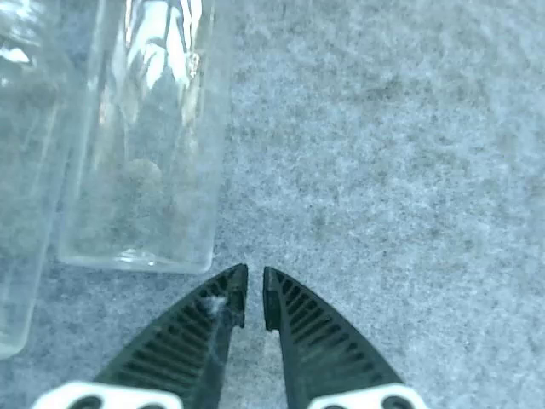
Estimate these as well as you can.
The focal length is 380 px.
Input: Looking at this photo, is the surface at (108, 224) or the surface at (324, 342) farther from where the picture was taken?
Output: the surface at (108, 224)
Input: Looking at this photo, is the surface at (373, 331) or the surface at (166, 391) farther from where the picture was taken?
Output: the surface at (373, 331)
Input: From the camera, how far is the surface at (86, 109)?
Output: ~5.3 in
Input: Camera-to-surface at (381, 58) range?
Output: ~5.8 in
